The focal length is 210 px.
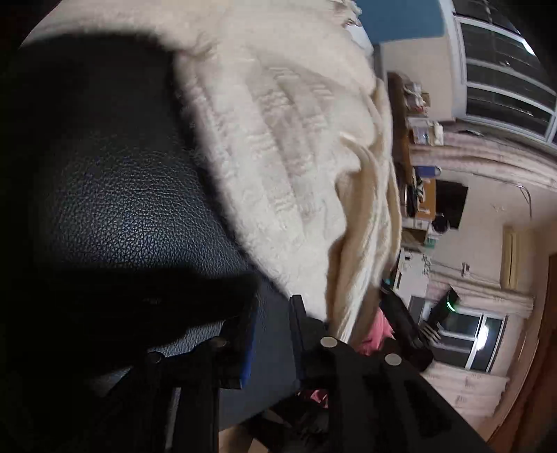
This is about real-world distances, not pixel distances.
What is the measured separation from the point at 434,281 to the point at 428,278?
15.2cm

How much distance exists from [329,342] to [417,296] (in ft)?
9.413

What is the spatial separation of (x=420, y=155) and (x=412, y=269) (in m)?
1.607

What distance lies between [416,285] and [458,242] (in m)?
0.849

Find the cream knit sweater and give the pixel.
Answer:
(279, 146)

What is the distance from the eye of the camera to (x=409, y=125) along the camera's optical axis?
36.78 inches

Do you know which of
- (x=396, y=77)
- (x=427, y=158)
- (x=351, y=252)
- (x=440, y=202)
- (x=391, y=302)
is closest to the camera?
(x=351, y=252)

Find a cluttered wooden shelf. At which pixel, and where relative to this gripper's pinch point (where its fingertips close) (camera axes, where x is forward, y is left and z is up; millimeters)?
(414,139), offset (895, -883, 686)

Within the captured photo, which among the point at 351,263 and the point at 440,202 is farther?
the point at 440,202

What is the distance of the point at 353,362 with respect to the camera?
0.217 feet

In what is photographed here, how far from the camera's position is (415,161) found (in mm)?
1284

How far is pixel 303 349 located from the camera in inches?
3.07

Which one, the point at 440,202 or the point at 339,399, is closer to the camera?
the point at 339,399

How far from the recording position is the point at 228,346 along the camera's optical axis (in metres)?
0.078

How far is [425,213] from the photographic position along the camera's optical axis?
170.2cm

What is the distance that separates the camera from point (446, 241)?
2151 mm

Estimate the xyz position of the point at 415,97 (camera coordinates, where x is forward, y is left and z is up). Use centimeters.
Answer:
(81.2, -80.2, 83.2)

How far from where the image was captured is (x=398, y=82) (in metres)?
0.814

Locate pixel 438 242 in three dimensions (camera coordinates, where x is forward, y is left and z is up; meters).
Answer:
(2.210, -2.134, 0.006)
